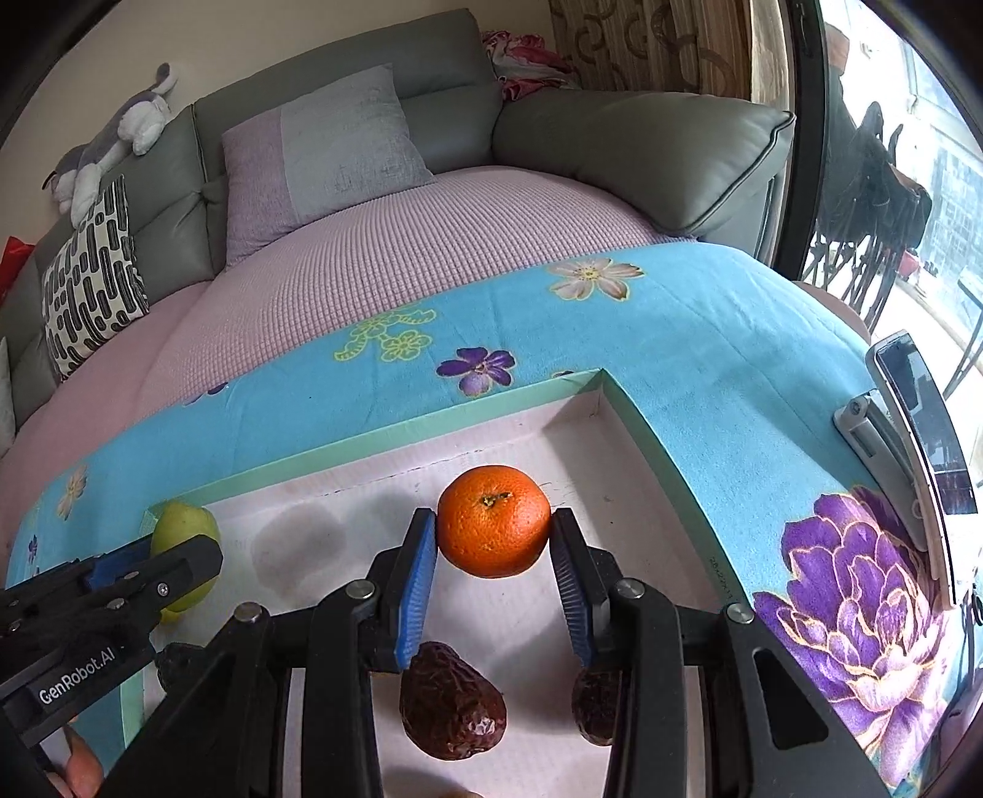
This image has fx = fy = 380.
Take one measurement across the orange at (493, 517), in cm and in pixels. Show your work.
Actual size ≈ 3.7 cm
Opposite edges: (492, 465), (495, 579)
Size in pixels = √((495 - 492)² + (579 - 465)²) = 114 px
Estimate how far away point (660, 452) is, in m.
0.14
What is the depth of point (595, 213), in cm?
37.9
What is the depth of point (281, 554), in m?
0.16
